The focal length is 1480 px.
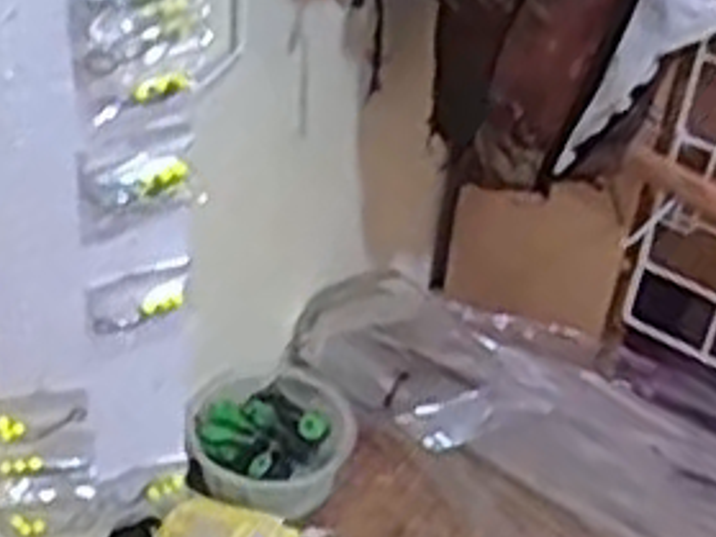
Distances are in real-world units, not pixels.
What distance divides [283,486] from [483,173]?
214mm

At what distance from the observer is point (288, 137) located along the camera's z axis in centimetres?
86.5

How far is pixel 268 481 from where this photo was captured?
86.0 centimetres

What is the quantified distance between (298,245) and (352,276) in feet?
0.30

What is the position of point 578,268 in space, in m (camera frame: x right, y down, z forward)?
(0.152, 0.001, 1.055)

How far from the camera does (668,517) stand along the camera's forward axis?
0.89m

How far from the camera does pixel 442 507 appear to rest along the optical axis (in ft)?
2.98

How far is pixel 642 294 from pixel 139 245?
0.48 m

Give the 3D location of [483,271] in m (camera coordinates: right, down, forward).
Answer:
(0.092, 0.003, 1.123)

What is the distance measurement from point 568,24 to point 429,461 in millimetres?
301

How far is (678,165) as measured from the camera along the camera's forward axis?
95.0 centimetres

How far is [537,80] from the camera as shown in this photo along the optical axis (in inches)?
30.77

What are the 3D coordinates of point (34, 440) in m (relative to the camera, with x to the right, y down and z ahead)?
(-0.157, 0.083, 0.704)

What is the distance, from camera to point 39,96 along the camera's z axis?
58.3 cm

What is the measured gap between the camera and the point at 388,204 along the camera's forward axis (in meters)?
1.09

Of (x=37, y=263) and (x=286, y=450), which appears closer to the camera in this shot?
(x=37, y=263)

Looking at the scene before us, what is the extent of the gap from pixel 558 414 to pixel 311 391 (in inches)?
6.01

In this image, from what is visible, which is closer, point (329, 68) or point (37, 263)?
point (37, 263)

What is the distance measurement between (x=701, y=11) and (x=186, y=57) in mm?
274

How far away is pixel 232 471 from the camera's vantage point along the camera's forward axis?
33.80 inches
